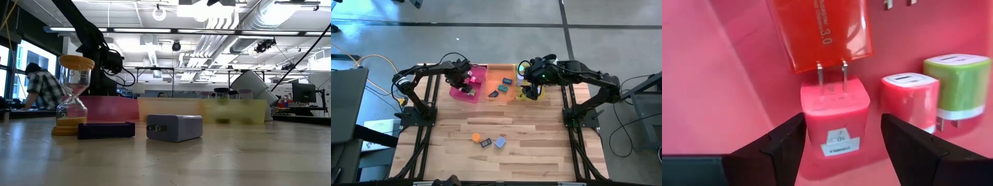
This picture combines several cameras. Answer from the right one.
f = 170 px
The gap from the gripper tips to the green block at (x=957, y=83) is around 6.9 cm.
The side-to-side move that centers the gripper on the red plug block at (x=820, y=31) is 1.4 cm left.
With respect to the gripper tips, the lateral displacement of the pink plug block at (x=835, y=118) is 0.7 cm left.
